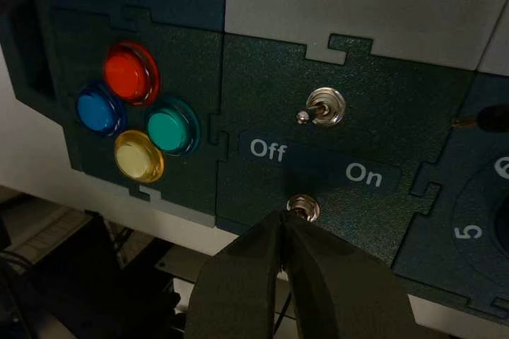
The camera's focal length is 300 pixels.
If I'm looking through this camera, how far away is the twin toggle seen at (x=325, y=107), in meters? Around 0.131 m.
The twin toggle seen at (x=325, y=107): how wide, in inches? Around 0.7 in.
